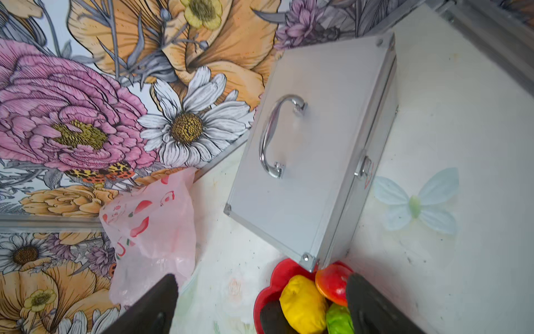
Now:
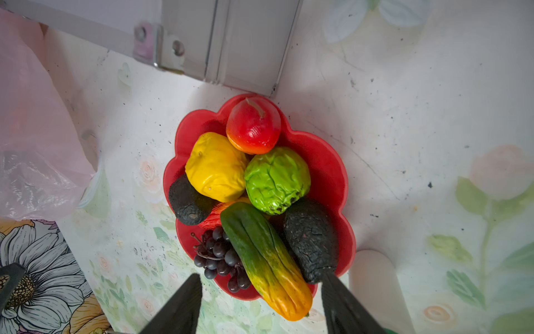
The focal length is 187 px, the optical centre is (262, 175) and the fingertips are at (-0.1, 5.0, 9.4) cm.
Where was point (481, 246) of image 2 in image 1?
out of view
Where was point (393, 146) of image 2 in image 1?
[458, 320]
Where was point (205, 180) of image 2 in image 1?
[298, 316]
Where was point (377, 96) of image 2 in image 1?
[431, 274]
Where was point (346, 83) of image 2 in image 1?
[404, 258]
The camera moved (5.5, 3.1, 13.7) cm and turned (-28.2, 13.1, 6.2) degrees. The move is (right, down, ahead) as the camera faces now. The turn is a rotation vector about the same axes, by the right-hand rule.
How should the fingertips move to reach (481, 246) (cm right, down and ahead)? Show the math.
In image 1: out of view, so can't triangulate
Depth ≈ 18.4 cm
Right of the camera ≈ 21.6 cm
Down from the camera ≈ 6.4 cm
From the fingertips = (right, down, depth) - fingertips = (21.6, 6.4, 18.4) - (-0.1, 5.0, 9.4) = (21.7, 1.4, 9.0) cm
Between the fingers? no
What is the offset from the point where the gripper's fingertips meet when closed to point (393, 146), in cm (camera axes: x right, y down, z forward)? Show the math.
In image 1: (458, 320)
Lens distortion: small, but non-square pixels can throw off triangulation
Depth ≈ 19.3 cm
Right of the camera ≈ 13.6 cm
Down from the camera ≈ -2.8 cm
From the fingertips = (right, down, depth) - fingertips = (13.6, -2.8, 19.3) - (-0.1, 5.0, 9.4) = (13.7, -7.8, 9.9) cm
Between the fingers? no
